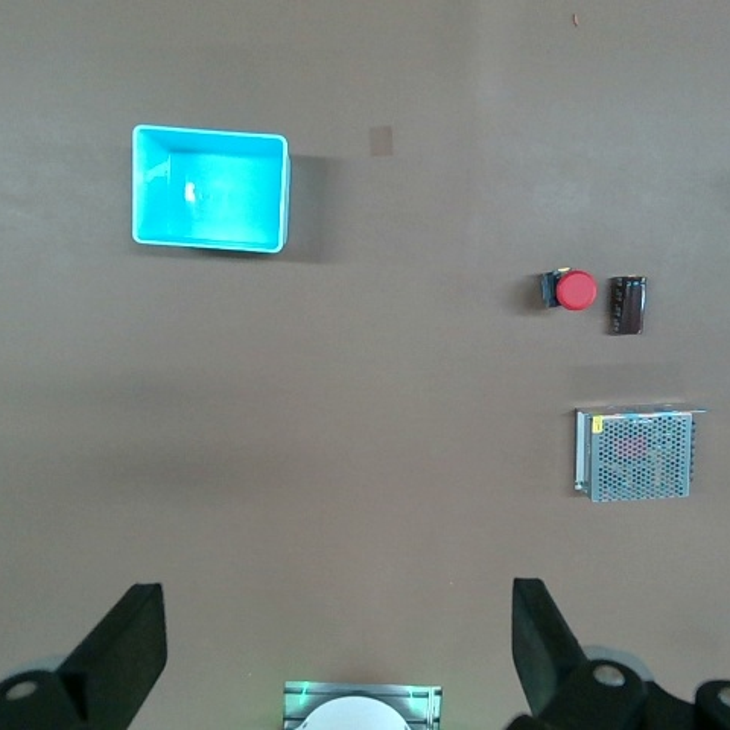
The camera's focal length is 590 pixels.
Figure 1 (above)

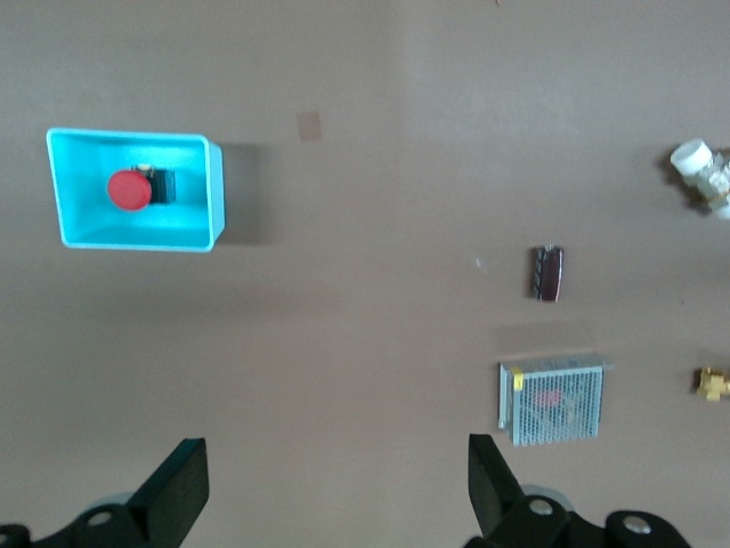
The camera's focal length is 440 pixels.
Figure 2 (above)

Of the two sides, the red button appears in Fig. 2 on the left.
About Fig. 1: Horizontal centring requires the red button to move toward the left.
